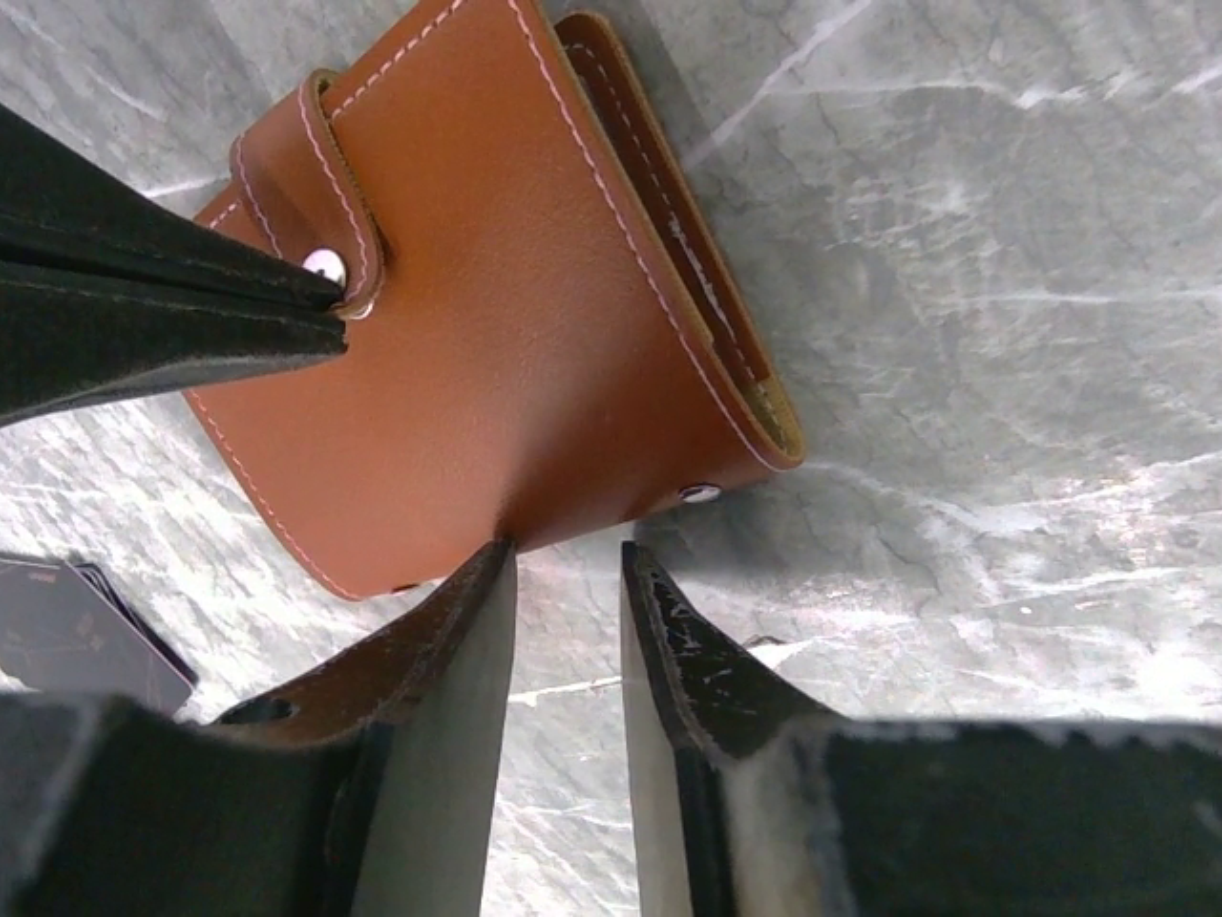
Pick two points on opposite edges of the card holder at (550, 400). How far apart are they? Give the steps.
Physical size ≈ 8.0 cm
Opposite edges: (340, 74), (553, 541)
Size in pixels = √((553 − 340)² + (541 − 74)²) = 513 px
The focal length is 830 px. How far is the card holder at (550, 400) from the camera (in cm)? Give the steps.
Distance from the camera = focal length × physical size / size in pixels = 830 × 8.0 / 513 = 12.9 cm
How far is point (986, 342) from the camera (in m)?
0.111
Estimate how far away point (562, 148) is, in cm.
10.9
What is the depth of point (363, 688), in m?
0.082
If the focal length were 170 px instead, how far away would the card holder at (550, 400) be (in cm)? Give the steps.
Distance from the camera = focal length × physical size / size in pixels = 170 × 8.0 / 513 = 2.7 cm
